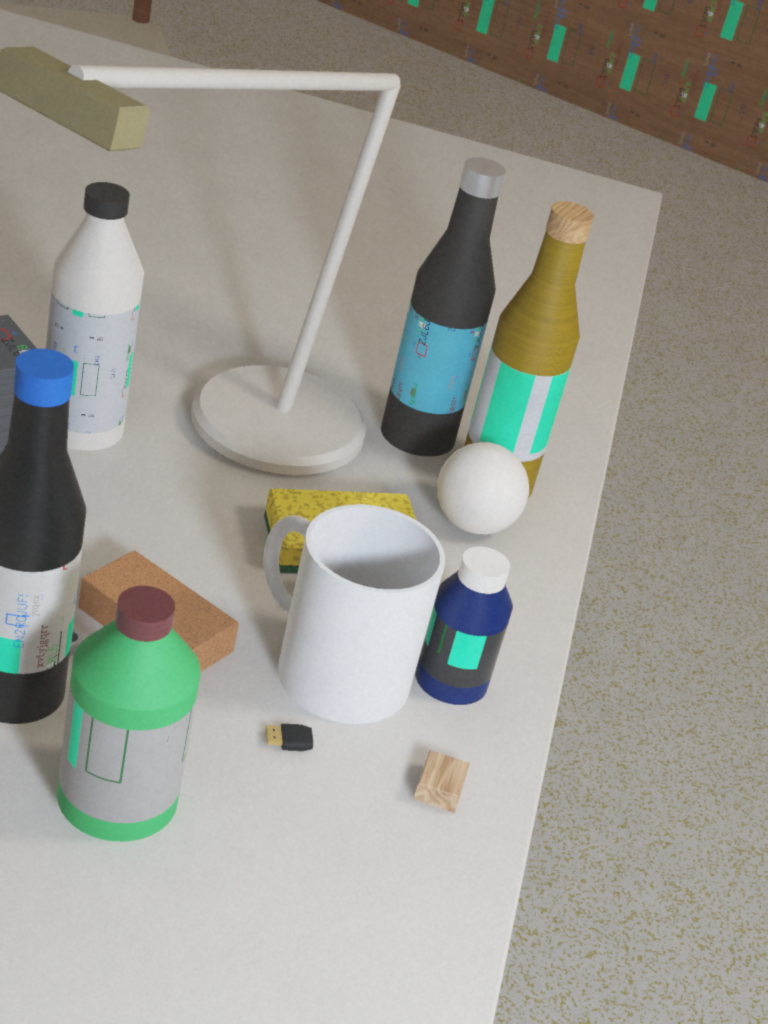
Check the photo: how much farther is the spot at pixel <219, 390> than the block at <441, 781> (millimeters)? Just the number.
289

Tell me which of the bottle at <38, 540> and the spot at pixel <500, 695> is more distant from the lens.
spot at pixel <500, 695>

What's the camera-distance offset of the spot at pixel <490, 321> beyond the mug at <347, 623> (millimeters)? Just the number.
501

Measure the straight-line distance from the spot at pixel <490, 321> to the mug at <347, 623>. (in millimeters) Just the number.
566

